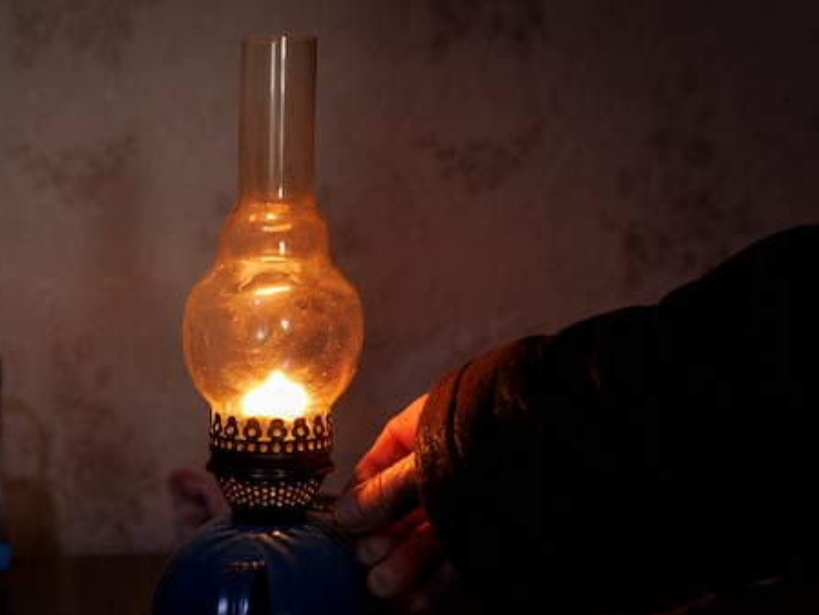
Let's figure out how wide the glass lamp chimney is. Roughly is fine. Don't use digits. Eight centimetres
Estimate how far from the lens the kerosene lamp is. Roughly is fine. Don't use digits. Eighty-five centimetres
